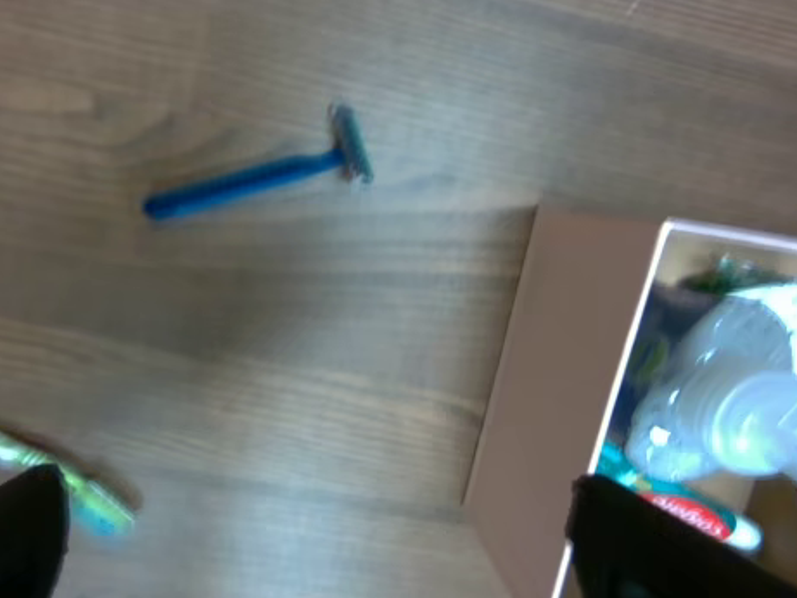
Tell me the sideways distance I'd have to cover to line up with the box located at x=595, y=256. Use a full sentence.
The lateral offset of the box from the gripper fingertips is 0.115 metres right.
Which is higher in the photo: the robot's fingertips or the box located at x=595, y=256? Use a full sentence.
In the photo, the box located at x=595, y=256 appears higher than the robot's fingertips.
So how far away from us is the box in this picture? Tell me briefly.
The box is at a depth of 0.236 metres.
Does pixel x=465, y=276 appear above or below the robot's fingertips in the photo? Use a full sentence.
In the photo, pixel x=465, y=276 is above the robot's fingertips.
